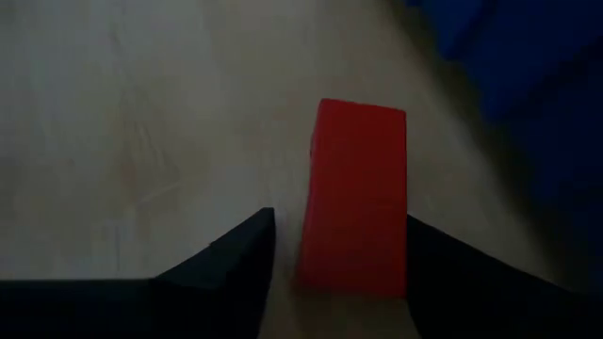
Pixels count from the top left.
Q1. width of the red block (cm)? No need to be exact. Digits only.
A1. 3

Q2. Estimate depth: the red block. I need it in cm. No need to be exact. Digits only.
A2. 9

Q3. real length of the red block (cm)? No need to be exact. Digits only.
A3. 6

